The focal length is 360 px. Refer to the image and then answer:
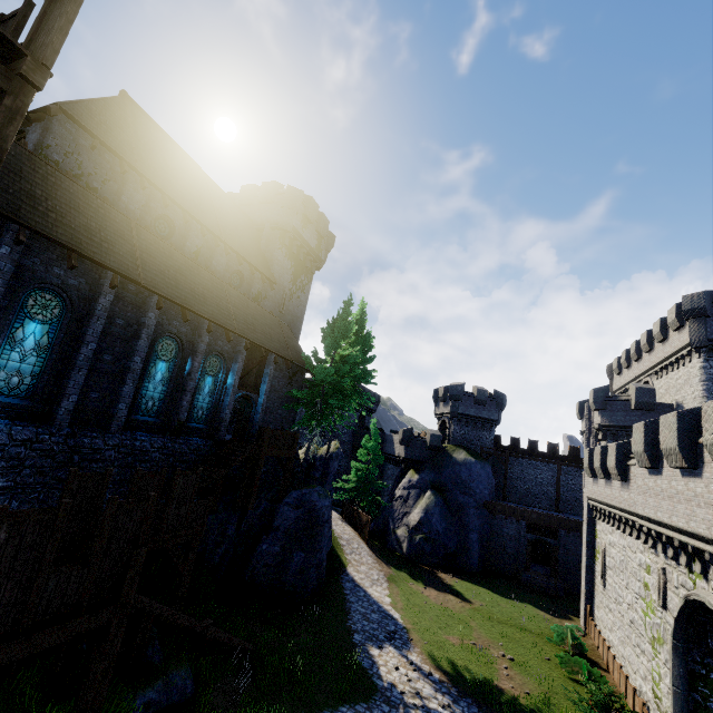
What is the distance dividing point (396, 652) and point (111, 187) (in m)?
25.6

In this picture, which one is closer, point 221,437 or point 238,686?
point 238,686

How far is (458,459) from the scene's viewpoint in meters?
36.9

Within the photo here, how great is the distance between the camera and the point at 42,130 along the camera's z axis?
47.5 ft

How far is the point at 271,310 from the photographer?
28281 millimetres

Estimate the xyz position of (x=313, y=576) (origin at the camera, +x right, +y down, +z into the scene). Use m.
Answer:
(-2.53, 12.98, 21.03)

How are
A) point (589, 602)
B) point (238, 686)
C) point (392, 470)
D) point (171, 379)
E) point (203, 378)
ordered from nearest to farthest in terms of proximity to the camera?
1. point (238, 686)
2. point (171, 379)
3. point (203, 378)
4. point (589, 602)
5. point (392, 470)

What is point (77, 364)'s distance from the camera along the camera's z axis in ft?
41.6

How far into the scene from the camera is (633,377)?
36.5 meters

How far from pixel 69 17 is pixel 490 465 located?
133ft

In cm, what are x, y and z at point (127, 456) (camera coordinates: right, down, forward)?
(-927, 404, 1444)

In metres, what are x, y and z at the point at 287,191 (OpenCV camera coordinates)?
(-5.51, -13.30, 28.66)

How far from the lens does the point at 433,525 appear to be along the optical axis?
106 feet

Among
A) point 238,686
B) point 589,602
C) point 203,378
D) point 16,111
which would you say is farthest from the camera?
point 589,602

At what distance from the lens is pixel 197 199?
21.8 meters

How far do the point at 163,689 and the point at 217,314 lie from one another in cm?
1469

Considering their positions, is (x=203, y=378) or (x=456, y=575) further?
(x=456, y=575)

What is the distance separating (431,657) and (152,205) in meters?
26.4

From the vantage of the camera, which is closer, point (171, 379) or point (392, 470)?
point (171, 379)

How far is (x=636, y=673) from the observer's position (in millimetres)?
15867

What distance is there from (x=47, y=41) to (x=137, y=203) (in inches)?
508

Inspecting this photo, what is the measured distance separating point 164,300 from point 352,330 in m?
12.9

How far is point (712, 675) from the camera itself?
39.8ft
